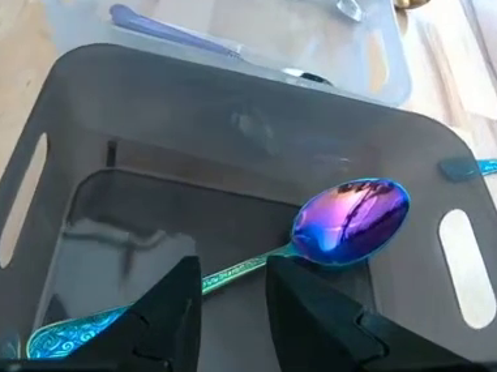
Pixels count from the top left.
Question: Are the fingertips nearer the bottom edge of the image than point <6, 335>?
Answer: no

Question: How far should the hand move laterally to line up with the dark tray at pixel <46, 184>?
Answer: left 78 millimeters

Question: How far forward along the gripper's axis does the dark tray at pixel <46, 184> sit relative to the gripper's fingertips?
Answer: 80 millimeters

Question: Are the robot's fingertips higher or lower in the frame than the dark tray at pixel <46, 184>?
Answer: lower

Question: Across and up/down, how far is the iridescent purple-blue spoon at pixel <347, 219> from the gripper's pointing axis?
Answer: right 65 millimeters and down 30 millimeters

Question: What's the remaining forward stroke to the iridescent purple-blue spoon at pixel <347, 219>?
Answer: 103 millimeters

